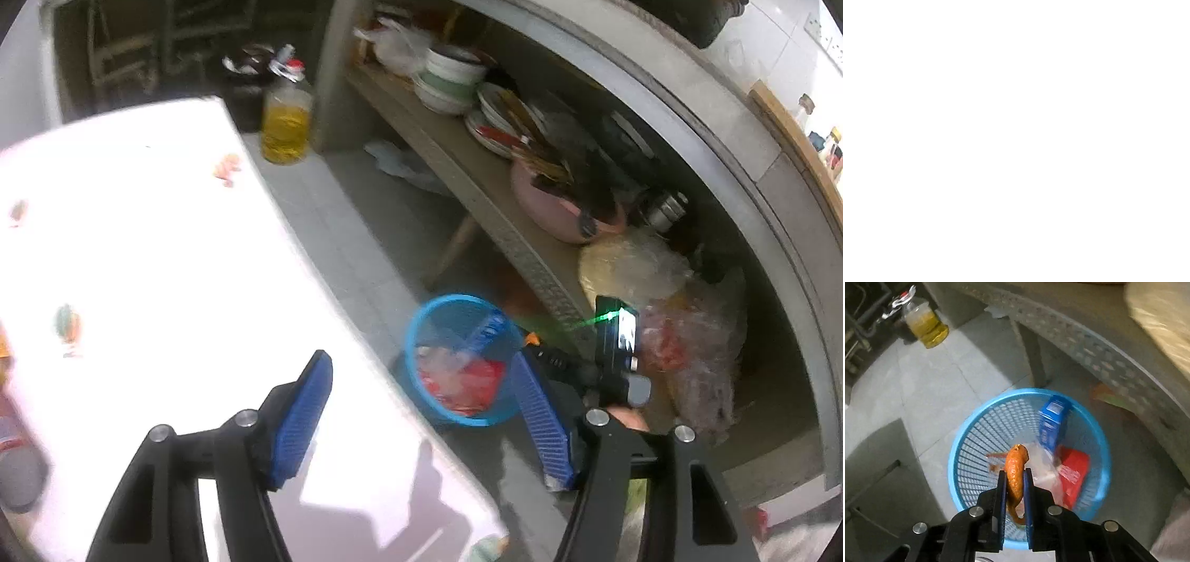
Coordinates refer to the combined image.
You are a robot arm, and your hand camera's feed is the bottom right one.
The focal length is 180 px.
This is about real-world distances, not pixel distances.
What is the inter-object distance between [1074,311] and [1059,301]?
27 millimetres

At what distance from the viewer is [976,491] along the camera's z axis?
0.307m

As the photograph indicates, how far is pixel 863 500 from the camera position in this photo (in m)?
0.558

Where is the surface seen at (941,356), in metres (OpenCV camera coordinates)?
(-0.353, -0.311, 0.770)

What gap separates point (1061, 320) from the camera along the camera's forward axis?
166mm

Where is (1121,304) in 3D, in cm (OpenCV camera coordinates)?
(11.1, -12.8, 14.3)

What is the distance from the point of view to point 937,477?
1.694 feet

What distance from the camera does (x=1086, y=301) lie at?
15.7cm

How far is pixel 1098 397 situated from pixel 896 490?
0.713 metres

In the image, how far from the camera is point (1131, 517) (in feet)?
1.111

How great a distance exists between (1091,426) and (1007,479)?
0.601 feet

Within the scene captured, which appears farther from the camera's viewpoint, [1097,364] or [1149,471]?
[1149,471]

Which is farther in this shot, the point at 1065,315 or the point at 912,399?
the point at 912,399

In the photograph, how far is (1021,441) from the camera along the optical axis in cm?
41.7

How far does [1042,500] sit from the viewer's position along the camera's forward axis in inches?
3.26

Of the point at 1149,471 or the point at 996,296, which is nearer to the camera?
the point at 996,296

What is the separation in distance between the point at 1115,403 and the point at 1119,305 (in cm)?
25.2
